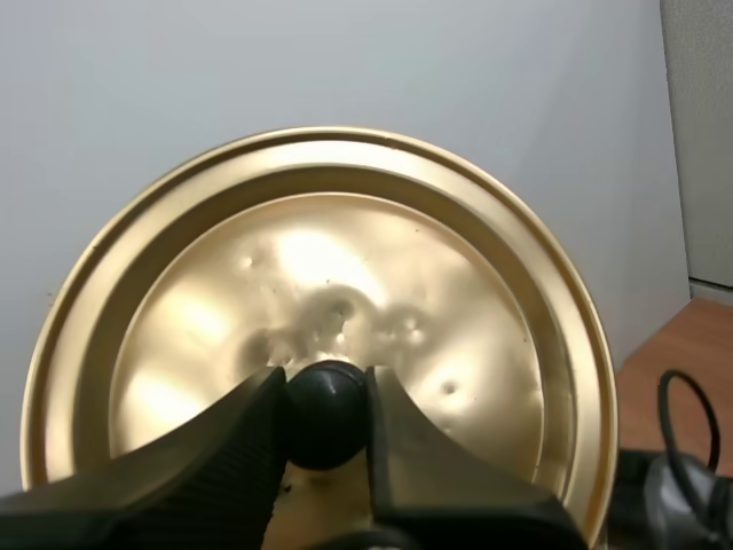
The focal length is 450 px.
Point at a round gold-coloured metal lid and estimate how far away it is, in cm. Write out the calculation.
Pixel: (291, 249)
Edge pixels: (60, 294), (606, 348)
Span in pixels = sqrt((606 - 60)**2 + (348 - 294)**2) = 549 px
Actual span ~ 16.2 cm
Depth = focal length * actual span / span in pixels = 450 * 16.2 / 549 = 13.3 cm
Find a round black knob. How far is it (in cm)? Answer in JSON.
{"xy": [322, 409], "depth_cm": 11.3}
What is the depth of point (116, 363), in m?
0.14
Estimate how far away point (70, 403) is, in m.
0.13
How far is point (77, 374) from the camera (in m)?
0.13
